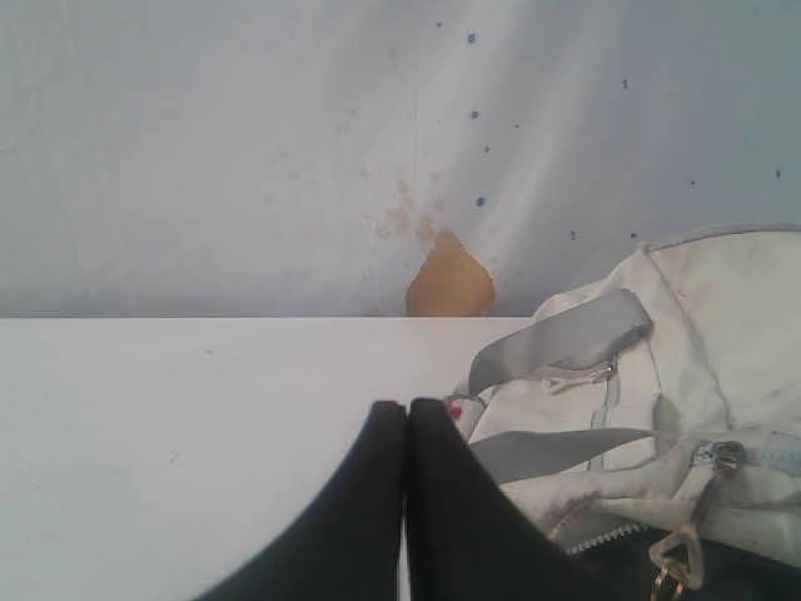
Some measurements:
Query: Do you know how wide the grey webbing strap at [582, 337] is?
A. 4.9 cm B. 9.6 cm C. 2.5 cm
Result: A. 4.9 cm
Query: Sanity check: how long is the grey webbing strap at [582, 337] really?
A. 17.3 cm B. 41.9 cm C. 27.0 cm
Result: A. 17.3 cm
Query: Which is farther out, the bag or the grey webbing strap at [582, 337]?
A. the grey webbing strap B. the bag
Result: A. the grey webbing strap
